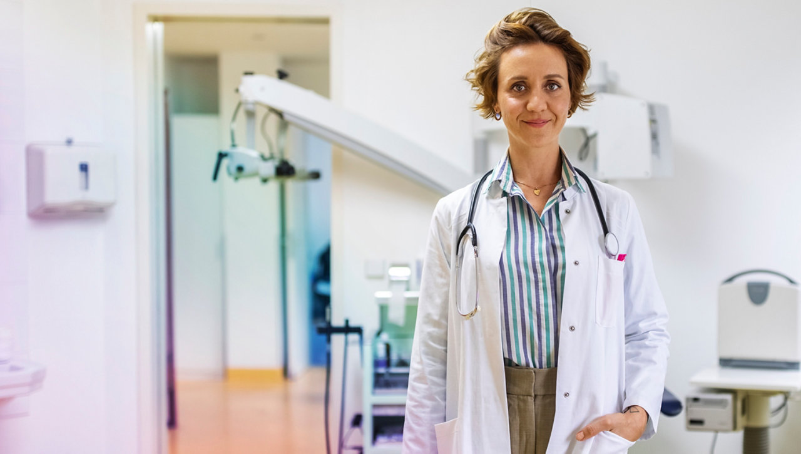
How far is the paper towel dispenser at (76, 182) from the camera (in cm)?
263.5
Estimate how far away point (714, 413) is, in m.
2.299
